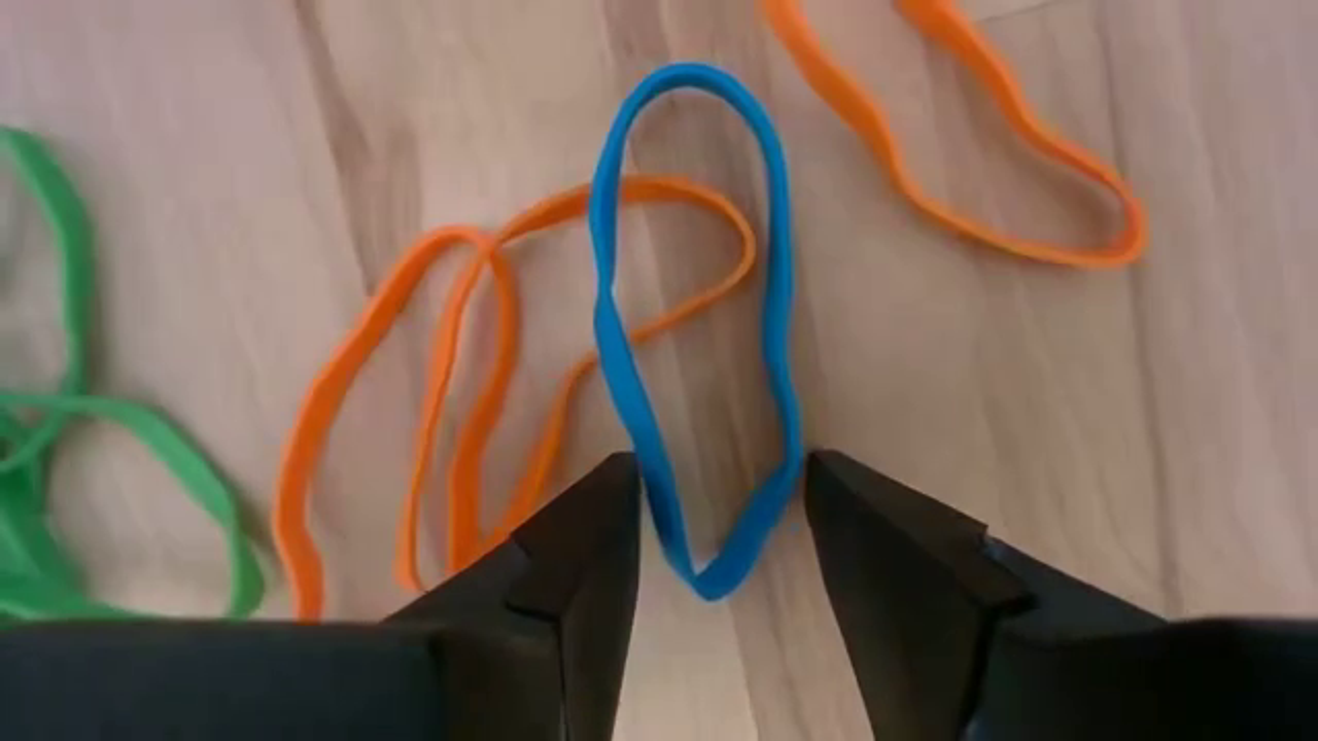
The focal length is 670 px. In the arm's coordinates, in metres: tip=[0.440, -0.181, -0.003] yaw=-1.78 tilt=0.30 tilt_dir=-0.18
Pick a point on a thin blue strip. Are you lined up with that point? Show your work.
Thin blue strip: pixel (725, 573)
Going straight down, the gripper lands at: (726, 492)
Gap right in the image: about 0.000 m
Gap up in the image: about -0.013 m
Image right, in the arm's axes = (cos(yaw), sin(yaw)) = (cos(-1.78), sin(-1.78)) = (-0.208, -0.978)
Image up, in the arm's axes = (-sin(yaw), cos(yaw)) = (0.978, -0.208)
Move = gap right * image right + gap up * image up = 0.000 * (-0.208, -0.978) + (-0.013) * (0.978, -0.208) = (-0.013, 0.003) m
Goal = tip + move = (0.440, -0.181) + (-0.013, 0.003) = (0.427, -0.178) m
Length of the move = sqrt((-0.013)^2 + 0.003^2) = 0.013 m
Lined up (within 0.02 m)? 0.013 < 0.02, so yes
